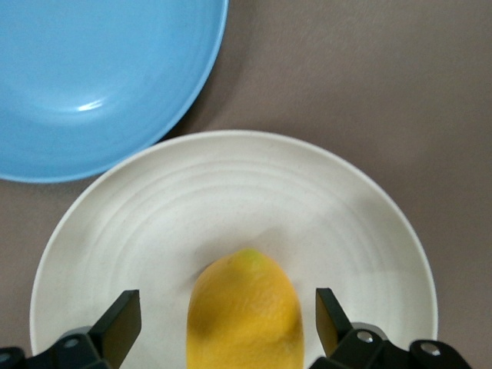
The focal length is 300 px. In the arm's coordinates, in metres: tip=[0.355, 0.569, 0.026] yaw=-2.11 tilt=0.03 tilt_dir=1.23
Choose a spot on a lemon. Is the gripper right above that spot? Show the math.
Lemon: pixel (246, 310)
Spot straight below the gripper: (228, 293)
Error right in the image ≈ 0.011 m
Error up in the image ≈ 0.008 m (measured in the arm's xy plane; from this camera angle, the point appears below the landing spot)
Image right, in the arm's axes = (cos(yaw), sin(yaw)) = (cos(-2.11), sin(-2.11)) = (-0.513, -0.858)
Image up, in the arm's axes = (-sin(yaw), cos(yaw)) = (0.858, -0.513)
Move = error right * image right + error up * image up = 0.011 * (-0.513, -0.858) + 0.008 * (0.858, -0.513) = (0.001, -0.014) m
Goal = tip + move = (0.355, 0.569) + (0.001, -0.014) = (0.356, 0.555) m
Length of the move = sqrt(0.001^2 + (-0.014)^2) = 0.014 m
Lined up (within 0.02 m)? 0.014 < 0.02, so yes
